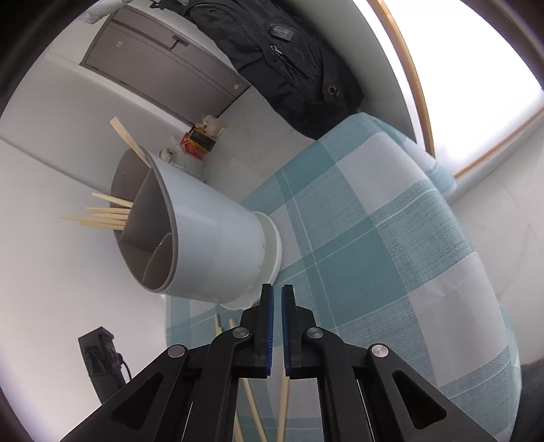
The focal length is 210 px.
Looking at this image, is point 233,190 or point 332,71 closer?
point 332,71

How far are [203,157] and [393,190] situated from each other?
1.95 meters

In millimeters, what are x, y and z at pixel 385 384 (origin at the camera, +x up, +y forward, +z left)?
(-45, 46, -33)

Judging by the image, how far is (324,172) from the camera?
0.21 metres

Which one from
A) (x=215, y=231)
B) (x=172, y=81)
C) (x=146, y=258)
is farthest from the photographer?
(x=172, y=81)

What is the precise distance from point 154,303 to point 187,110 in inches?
83.06

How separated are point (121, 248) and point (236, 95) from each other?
2.42 m

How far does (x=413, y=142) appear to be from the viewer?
23.7 cm

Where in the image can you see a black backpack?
(289, 58)

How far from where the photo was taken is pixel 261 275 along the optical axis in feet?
0.64

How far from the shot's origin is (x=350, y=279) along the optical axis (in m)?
0.16

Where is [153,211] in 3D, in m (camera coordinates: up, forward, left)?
(0.023, 0.165, 0.113)

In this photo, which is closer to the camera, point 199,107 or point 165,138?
point 165,138

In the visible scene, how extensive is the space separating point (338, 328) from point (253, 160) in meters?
1.14

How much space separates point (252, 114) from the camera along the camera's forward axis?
1477 mm

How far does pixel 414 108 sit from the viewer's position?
20.0 cm

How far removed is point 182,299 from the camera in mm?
324

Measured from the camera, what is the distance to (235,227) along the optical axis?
17.3cm
